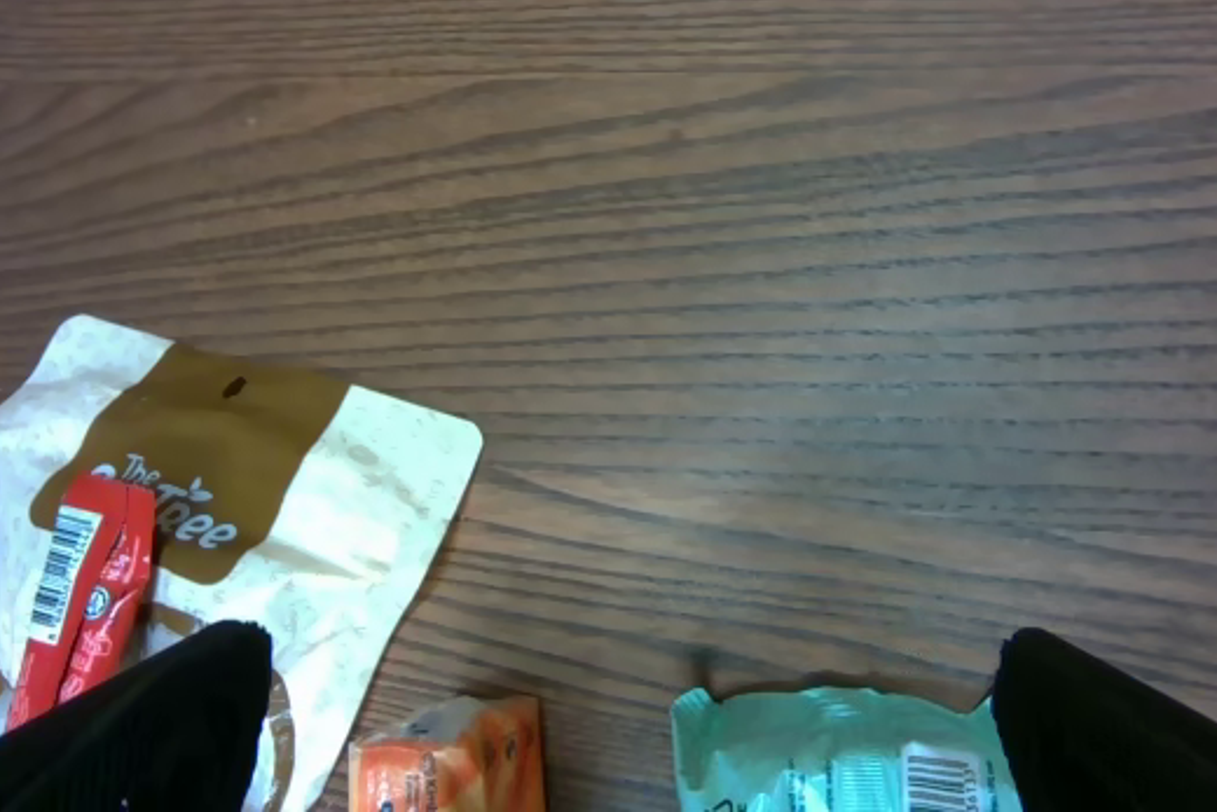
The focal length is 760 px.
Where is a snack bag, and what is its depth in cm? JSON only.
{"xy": [459, 764], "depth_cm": 15.0}
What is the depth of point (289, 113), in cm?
25.1
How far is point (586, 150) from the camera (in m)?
0.22
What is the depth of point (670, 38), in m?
0.23
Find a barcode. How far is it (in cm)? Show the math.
Position in the image: (78, 523)
Endpoints: (38, 640), (81, 512)
Apparent size = √((81 - 38)² + (640 - 512)²) = 135 px
True size ≈ 3.2 cm
Distance = focal length · true size / apparent size = 760 · 3.2 / 135 = 18.0 cm
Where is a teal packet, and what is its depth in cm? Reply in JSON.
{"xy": [827, 749], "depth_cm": 16.4}
